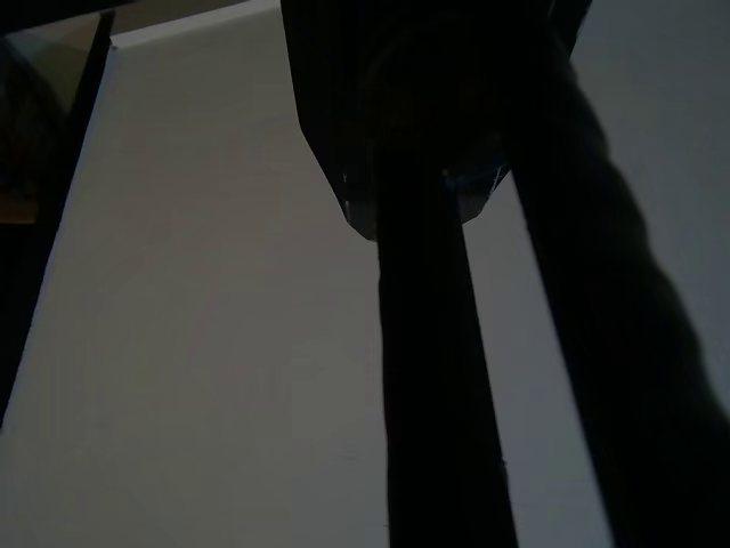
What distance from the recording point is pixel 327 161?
7.5cm

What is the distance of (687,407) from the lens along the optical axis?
0.052 metres

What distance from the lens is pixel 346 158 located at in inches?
2.77
